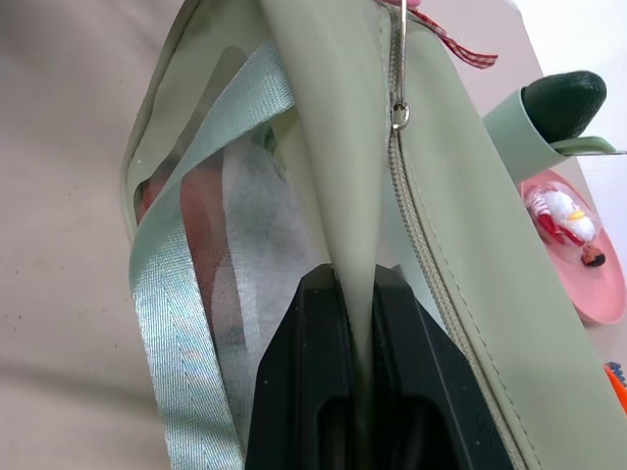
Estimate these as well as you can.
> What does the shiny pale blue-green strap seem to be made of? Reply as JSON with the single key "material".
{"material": "woven fabric"}
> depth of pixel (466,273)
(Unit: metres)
roughly 0.096 metres
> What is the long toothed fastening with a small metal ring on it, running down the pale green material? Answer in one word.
Zipper
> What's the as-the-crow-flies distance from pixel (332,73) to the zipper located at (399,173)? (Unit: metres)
roughly 0.028 metres
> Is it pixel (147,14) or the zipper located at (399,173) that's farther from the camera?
pixel (147,14)
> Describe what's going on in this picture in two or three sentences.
A black gripper is pinching a fold of a pale green bag that lies on a beige surface. Off to the right are a pale green cup with a dark green object in it and a pink dish holding a small red and white item. A bit of something orange shows at the right edge.
